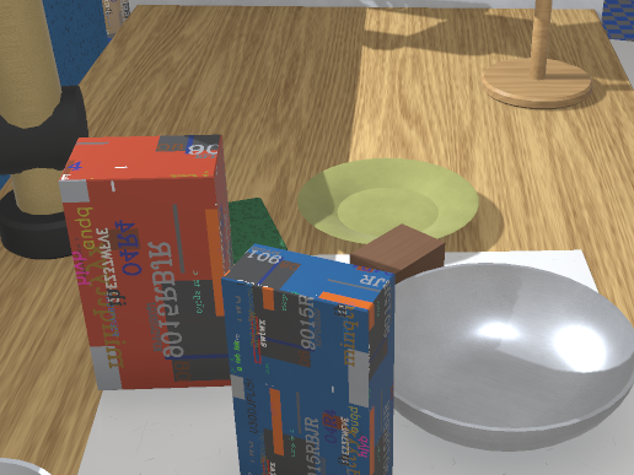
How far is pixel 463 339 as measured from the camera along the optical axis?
72.9 centimetres

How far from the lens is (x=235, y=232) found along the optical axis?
816mm

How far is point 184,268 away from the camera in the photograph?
65.5 centimetres

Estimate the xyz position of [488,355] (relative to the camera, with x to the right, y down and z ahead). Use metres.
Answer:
(0.124, 0.086, 0.719)

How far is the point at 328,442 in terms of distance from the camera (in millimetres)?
564

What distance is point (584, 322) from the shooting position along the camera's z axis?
70.6cm

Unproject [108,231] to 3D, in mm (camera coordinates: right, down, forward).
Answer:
(-131, -4, 640)

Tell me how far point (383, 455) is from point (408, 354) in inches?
5.28

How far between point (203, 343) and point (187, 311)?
28mm

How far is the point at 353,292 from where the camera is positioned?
1.705ft

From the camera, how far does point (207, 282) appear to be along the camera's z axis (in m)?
0.661

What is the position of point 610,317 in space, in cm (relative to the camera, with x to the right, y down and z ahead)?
(20.5, 5.6, 68.7)

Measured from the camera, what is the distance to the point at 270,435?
58.1 centimetres

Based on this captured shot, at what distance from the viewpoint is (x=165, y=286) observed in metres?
0.662
